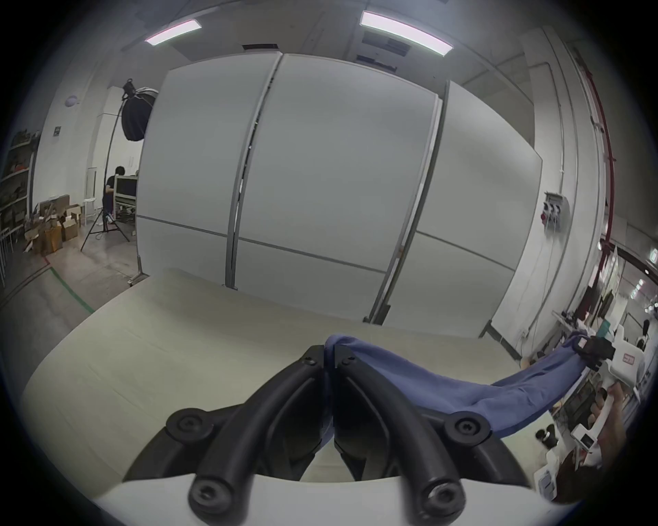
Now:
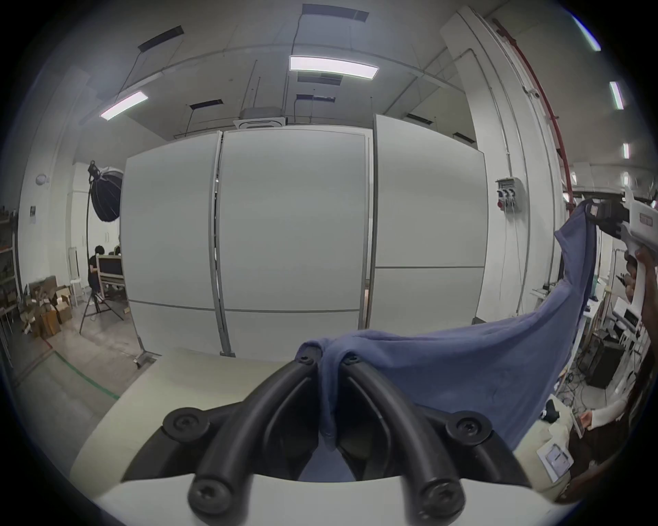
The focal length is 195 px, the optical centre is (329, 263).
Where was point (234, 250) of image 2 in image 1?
[266, 174]
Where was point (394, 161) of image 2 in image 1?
[460, 131]
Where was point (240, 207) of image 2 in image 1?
[284, 130]
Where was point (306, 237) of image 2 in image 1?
[351, 179]
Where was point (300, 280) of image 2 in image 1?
[331, 224]
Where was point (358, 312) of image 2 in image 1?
[384, 275]
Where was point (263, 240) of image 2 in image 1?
[302, 170]
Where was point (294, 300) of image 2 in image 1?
[319, 245]
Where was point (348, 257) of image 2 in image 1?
[389, 212]
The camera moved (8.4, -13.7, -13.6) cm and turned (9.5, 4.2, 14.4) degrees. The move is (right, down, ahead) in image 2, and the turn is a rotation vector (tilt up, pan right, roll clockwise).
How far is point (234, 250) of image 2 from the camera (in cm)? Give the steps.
Same point in image 1: (266, 174)
Lens distortion: too large to triangulate
Estimated depth ≈ 113.6 cm
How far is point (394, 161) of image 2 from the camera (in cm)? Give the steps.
Same point in image 1: (460, 131)
Lens distortion: too large to triangulate
Estimated depth ≈ 117.5 cm
